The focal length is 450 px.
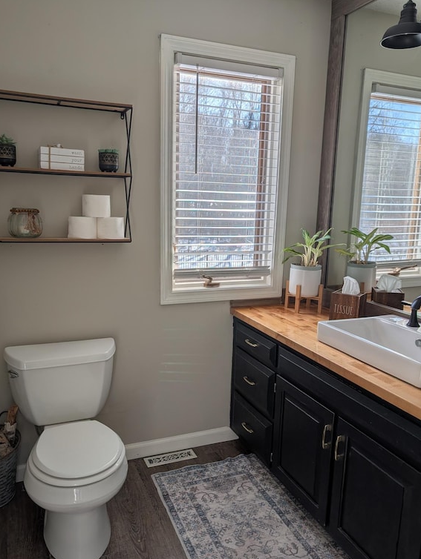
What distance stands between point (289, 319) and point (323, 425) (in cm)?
70

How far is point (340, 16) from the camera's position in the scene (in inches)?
100

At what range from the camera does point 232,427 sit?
9.11ft

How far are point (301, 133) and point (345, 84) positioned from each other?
345mm

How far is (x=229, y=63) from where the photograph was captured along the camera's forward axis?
95.7 inches

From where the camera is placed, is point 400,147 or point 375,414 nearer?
point 375,414

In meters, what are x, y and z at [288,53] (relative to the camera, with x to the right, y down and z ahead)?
(0.44, -1.28, 2.58)

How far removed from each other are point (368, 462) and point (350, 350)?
0.43 m

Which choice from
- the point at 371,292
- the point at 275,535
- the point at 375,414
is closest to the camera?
the point at 375,414

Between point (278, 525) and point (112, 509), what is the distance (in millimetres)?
793

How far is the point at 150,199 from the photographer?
238 centimetres

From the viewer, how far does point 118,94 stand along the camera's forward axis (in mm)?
2254

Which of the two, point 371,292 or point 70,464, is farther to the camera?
point 371,292

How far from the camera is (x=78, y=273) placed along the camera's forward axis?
231 centimetres

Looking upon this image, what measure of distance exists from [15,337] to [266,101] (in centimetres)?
187

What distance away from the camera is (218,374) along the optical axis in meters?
2.72

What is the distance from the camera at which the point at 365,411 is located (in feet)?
5.30

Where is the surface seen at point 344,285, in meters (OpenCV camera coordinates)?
(0.69, 0.03, 2.31)

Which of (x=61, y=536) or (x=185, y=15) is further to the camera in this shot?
(x=185, y=15)

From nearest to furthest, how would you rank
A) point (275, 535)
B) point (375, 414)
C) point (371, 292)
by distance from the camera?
point (375, 414), point (275, 535), point (371, 292)

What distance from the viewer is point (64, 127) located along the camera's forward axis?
2182 millimetres

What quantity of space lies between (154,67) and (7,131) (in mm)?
786

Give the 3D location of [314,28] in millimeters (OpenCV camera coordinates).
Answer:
(595, -1438, 2608)
